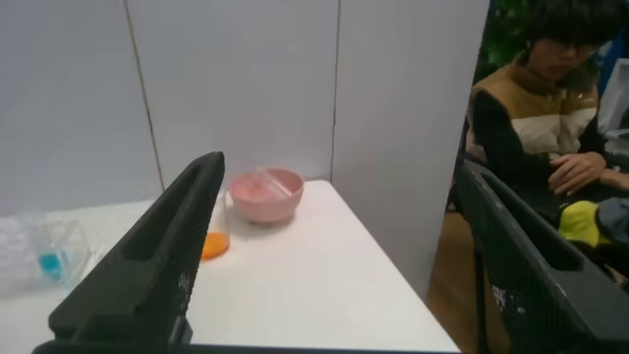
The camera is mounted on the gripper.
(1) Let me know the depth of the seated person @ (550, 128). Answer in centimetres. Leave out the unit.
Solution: 94.5
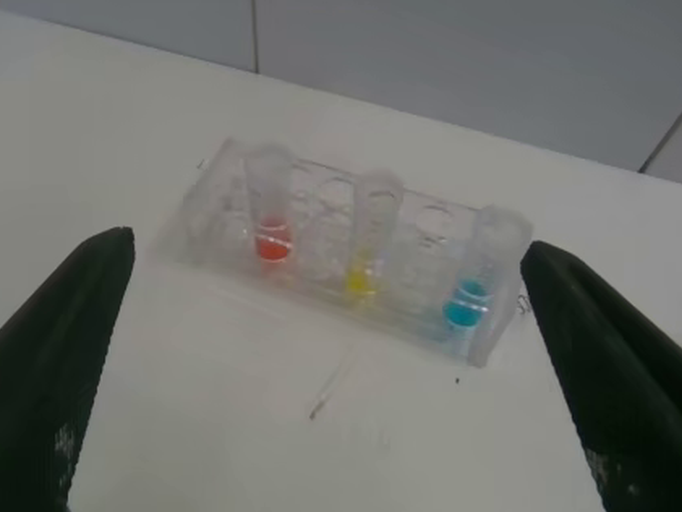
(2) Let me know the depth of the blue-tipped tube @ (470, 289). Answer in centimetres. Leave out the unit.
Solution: 34.7
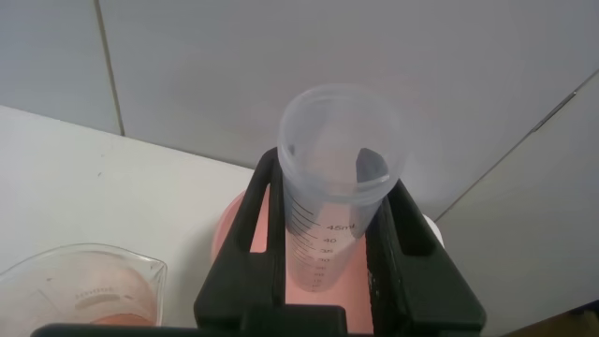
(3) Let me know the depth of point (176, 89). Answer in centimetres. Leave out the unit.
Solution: 28.8
